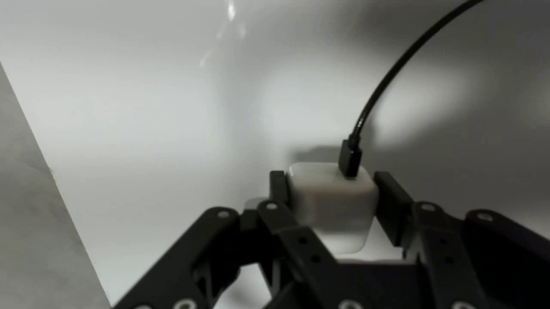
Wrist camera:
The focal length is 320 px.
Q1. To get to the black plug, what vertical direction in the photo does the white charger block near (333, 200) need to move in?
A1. up

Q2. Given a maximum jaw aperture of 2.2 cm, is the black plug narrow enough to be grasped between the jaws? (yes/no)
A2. yes

